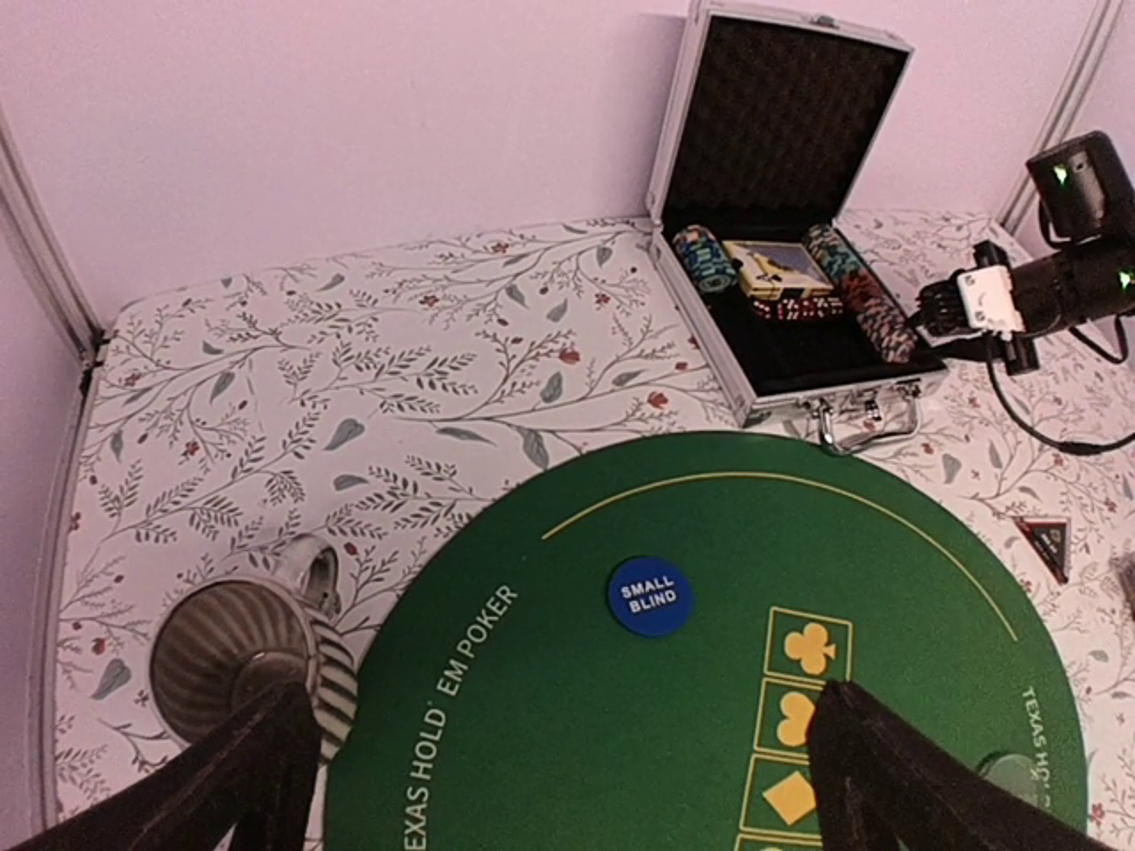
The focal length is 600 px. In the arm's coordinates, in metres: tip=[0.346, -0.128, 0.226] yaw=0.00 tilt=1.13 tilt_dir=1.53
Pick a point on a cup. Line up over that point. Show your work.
Cup: pixel (242, 633)
Spot straight below the gripper: (526, 794)
Offset right in the picture ≈ -0.148 m
Offset up in the picture ≈ 0.062 m
Picture right, in the arm's axes = (cos(yaw), sin(yaw)) = (cos(0.00), sin(0.00)) = (1.000, 0.000)
Picture up, in the arm's axes = (-sin(yaw), cos(yaw)) = (0.000, 1.000)
Move = offset right × picture right + offset up × picture up = -0.148 × (1.000, 0.000) + 0.062 × (0.000, 1.000) = (-0.148, 0.062) m
Goal = tip + move = (0.346, -0.128) + (-0.148, 0.062) = (0.198, -0.066) m
Distance to move = √((-0.148)² + 0.062²) = 0.160 m
Lined up already (within 0.02 m)? 0.160 ≥ 0.02, so no
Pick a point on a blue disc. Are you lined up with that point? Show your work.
Blue disc: pixel (648, 593)
Spot straight below the gripper: (526, 794)
Offset right in the picture ≈ 0.067 m
Offset up in the picture ≈ 0.114 m
Picture right, in the arm's axes = (cos(yaw), sin(yaw)) = (cos(0.00), sin(0.00)) = (1.000, 0.000)
Picture up, in the arm's axes = (-sin(yaw), cos(yaw)) = (0.000, 1.000)
Move = offset right × picture right + offset up × picture up = 0.067 × (1.000, 0.000) + 0.114 × (0.000, 1.000) = (0.067, 0.114) m
Goal = tip + move = (0.346, -0.128) + (0.067, 0.114) = (0.413, -0.014) m
Distance to move = √(0.067² + 0.114²) = 0.132 m
Lined up (within 0.02 m)? 0.132 ≥ 0.02, so no
